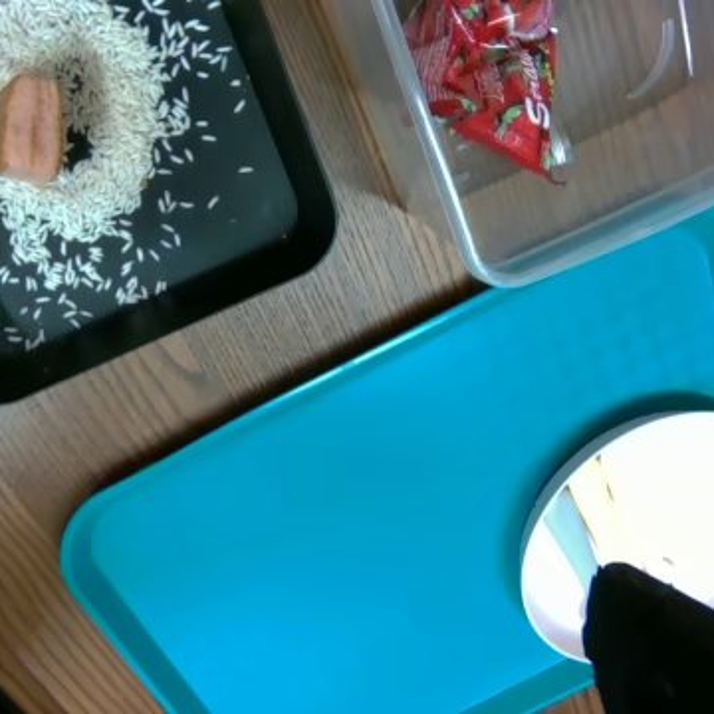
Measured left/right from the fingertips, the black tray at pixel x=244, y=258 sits 1.9 cm left.
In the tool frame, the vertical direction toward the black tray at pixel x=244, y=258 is down.
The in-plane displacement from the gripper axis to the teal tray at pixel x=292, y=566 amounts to 0.5 cm right and 20.8 cm down.
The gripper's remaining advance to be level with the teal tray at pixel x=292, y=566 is 22.0 cm.
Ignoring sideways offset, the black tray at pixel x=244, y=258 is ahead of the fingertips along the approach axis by 23.4 cm.
